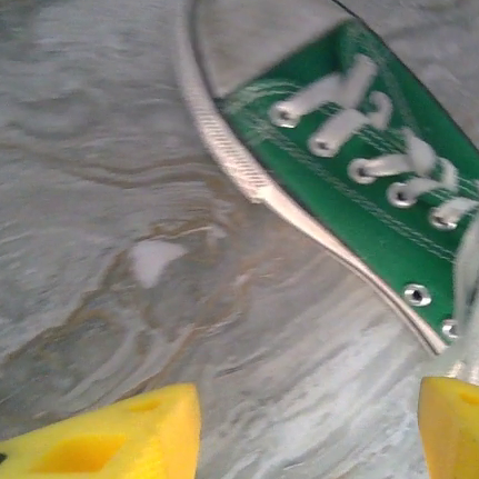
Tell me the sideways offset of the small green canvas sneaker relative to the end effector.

About 0.4 centimeters to the right.

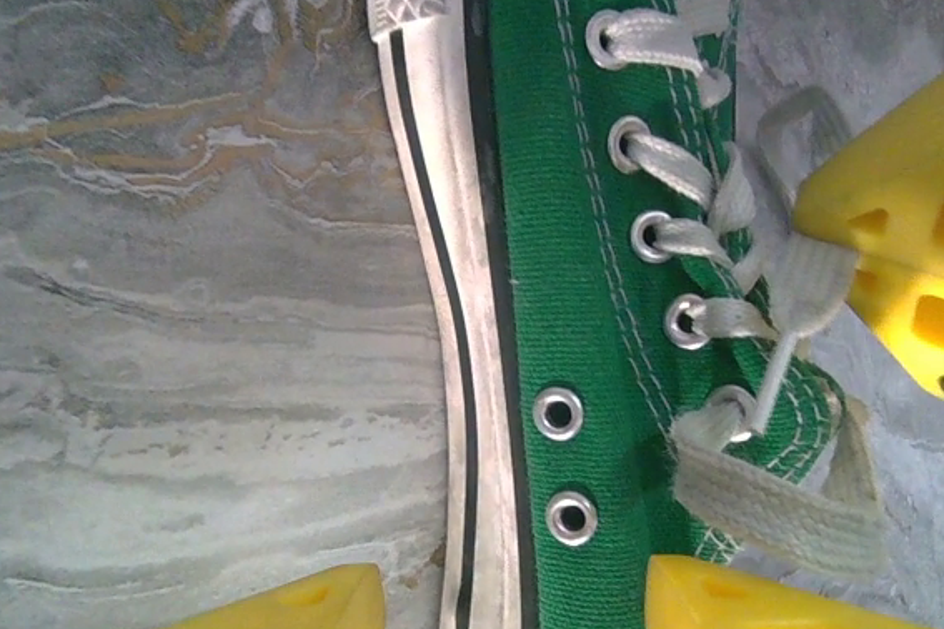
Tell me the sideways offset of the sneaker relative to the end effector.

About 0.8 centimeters to the right.

